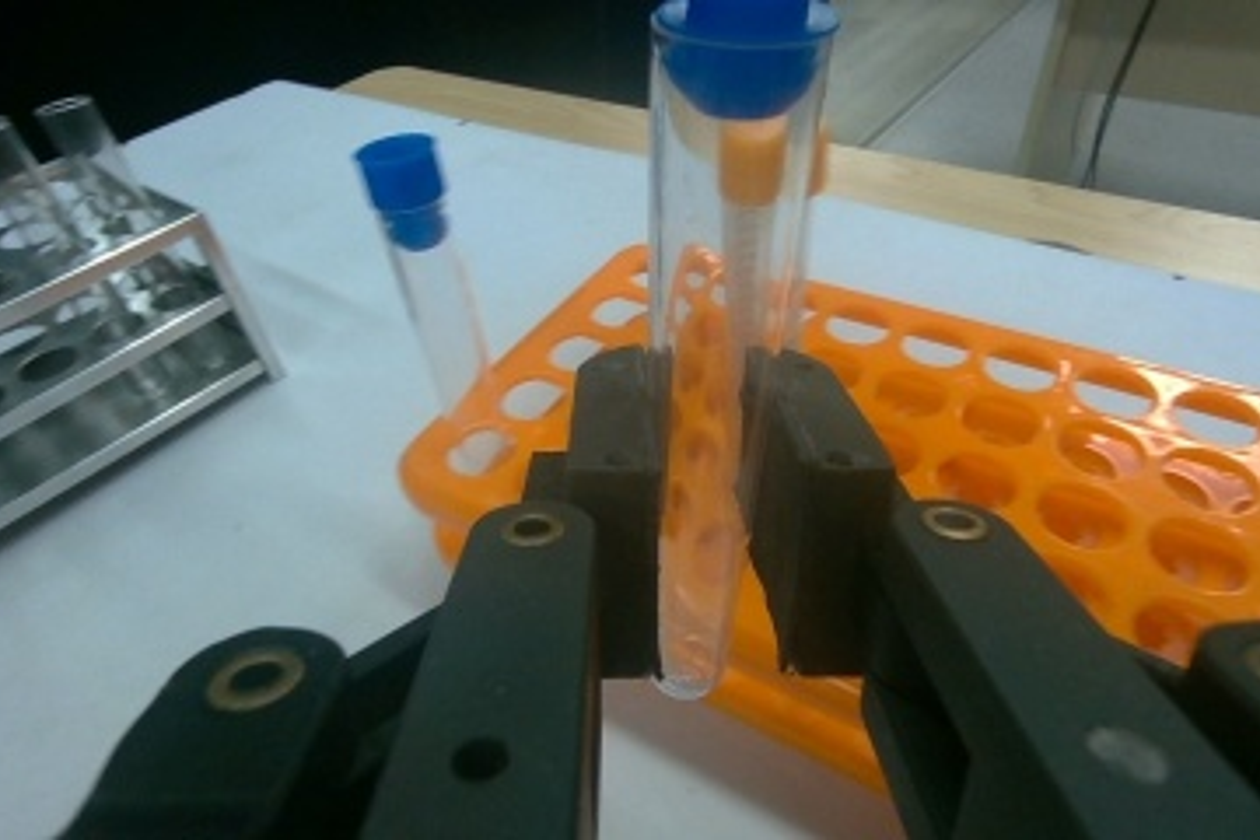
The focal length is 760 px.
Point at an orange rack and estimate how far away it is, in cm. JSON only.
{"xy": [1188, 488], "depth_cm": 17.3}
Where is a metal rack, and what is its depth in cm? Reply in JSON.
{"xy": [75, 344], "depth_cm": 25.5}
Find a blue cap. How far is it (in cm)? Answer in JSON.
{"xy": [400, 159], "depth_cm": 14.6}
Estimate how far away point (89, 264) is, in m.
0.237
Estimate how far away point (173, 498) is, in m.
0.260
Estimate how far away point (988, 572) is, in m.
0.068
